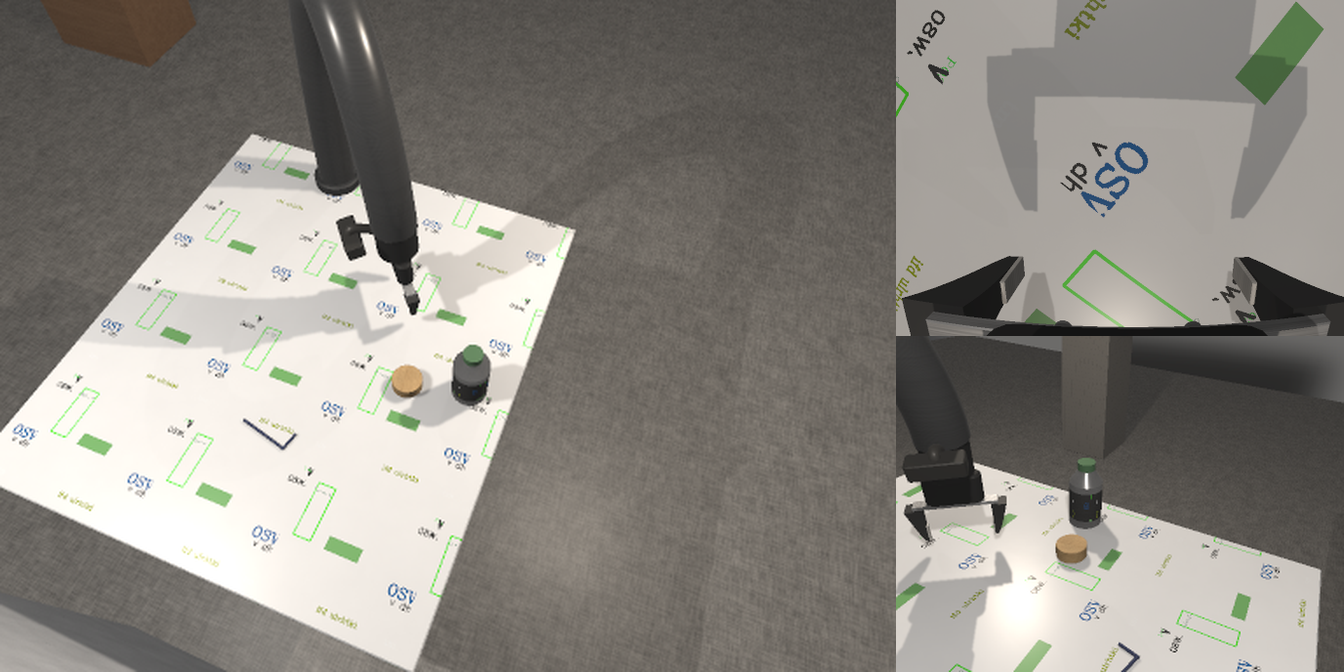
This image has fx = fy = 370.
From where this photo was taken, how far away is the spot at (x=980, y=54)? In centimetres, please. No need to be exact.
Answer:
~17 cm
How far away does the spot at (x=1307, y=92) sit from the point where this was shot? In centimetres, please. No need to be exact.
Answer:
~16 cm
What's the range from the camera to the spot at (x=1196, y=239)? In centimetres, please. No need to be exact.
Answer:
~18 cm
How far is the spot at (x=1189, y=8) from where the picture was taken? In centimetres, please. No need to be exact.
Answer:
~16 cm
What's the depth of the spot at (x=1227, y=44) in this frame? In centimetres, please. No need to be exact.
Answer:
~16 cm
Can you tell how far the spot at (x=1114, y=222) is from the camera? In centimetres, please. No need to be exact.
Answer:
~18 cm
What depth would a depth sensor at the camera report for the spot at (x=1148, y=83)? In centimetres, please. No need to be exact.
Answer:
~16 cm
